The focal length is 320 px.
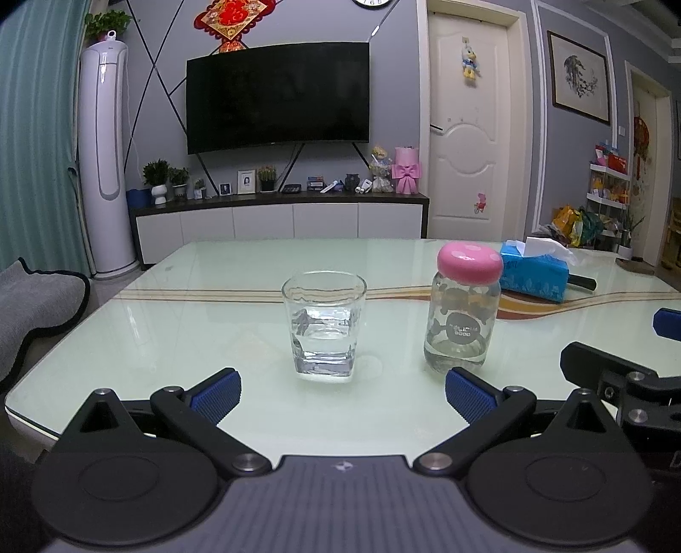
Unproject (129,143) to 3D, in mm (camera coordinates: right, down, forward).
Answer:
(-1801, -1290, 1985)

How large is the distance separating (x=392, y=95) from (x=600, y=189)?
2440 millimetres

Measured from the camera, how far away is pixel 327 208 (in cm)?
192.4

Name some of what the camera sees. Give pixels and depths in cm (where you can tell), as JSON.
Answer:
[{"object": "pale green glass table", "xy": [192, 323]}, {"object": "clear tumbler", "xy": [324, 326]}, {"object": "pink domed cap", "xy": [470, 263], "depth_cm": 26.3}, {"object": "black remote", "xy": [581, 282], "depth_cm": 51.8}, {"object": "grey cushion", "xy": [34, 306]}, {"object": "blue tissue box", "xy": [536, 272], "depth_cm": 47.2}]

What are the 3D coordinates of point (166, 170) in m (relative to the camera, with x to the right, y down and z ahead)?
(-1.398, -1.001, 2.072)

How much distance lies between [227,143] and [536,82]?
275.2 centimetres

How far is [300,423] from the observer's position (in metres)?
0.261

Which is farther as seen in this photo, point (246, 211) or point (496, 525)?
point (246, 211)

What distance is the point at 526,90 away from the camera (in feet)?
6.684

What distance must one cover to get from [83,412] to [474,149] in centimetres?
296.5

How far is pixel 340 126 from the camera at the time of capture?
1.959m

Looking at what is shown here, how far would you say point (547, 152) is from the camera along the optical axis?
230.2cm

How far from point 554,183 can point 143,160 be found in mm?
3716

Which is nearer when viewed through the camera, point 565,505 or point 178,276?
point 565,505

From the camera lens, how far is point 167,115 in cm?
193.3

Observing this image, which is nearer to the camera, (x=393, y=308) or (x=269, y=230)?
(x=393, y=308)

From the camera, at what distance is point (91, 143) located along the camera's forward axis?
1595 millimetres

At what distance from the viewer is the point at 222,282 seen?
561mm
